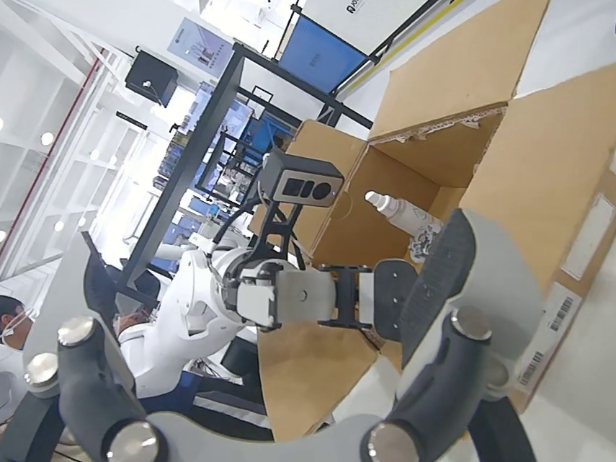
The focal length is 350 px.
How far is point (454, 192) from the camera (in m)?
0.551
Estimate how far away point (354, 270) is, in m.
0.277
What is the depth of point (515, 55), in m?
0.284
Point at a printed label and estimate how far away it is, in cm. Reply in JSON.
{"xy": [560, 309], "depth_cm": 29.2}
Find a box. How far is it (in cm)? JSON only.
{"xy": [452, 138], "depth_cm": 38.9}
